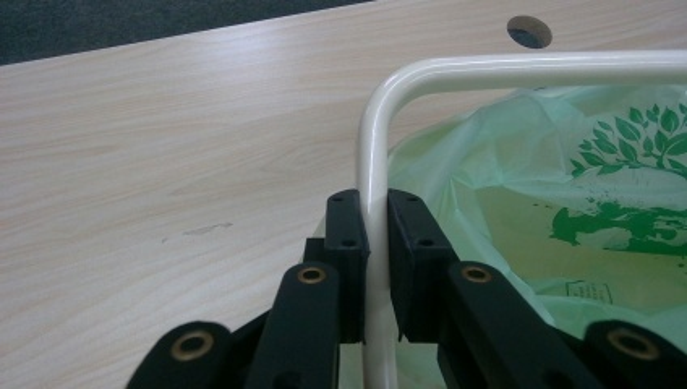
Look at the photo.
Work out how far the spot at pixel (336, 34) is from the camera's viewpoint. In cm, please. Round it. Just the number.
36
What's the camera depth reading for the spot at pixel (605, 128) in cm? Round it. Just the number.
15
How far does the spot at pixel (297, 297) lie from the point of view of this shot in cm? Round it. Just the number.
6
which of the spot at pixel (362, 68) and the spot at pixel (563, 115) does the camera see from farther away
spot at pixel (362, 68)
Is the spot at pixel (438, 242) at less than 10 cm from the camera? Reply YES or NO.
YES
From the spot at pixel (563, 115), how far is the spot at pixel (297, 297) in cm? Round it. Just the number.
14
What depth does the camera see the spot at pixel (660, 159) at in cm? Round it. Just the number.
15
